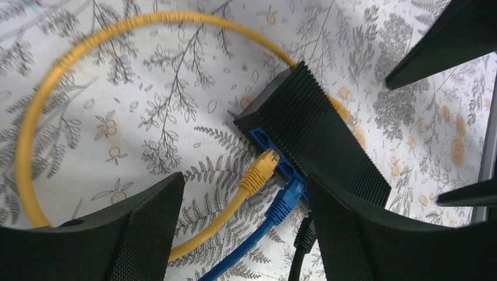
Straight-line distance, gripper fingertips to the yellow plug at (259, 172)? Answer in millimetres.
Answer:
14 mm
